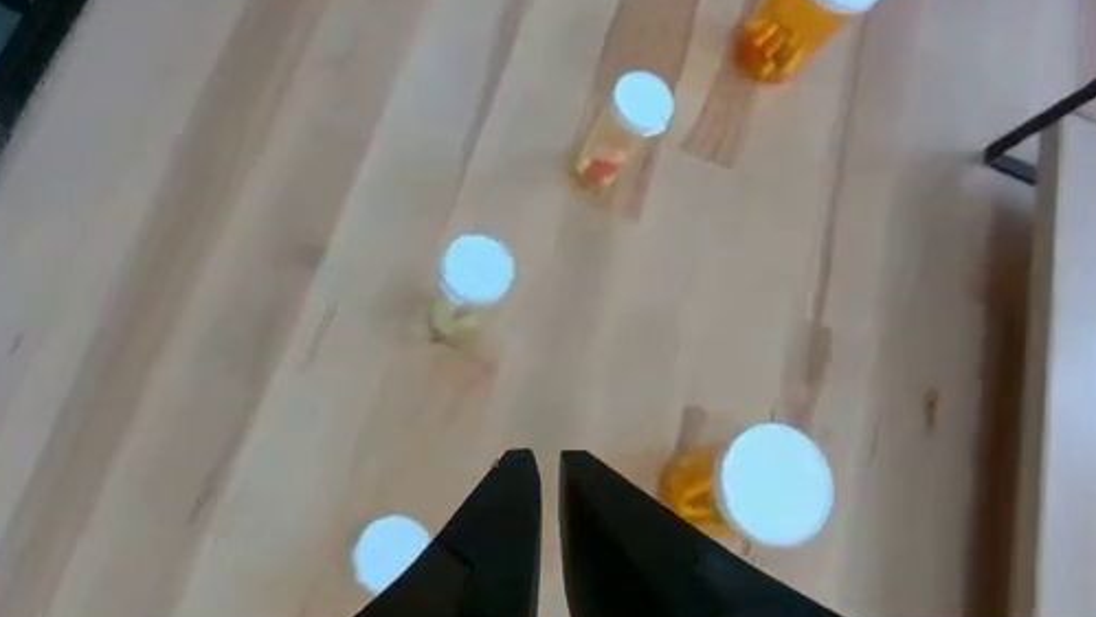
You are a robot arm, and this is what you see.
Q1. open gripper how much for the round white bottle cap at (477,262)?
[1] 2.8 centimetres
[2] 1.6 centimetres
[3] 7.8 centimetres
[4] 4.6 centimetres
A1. 1

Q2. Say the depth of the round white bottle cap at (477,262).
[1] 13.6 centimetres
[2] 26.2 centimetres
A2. 2

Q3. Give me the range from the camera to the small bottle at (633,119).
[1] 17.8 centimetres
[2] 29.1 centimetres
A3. 2

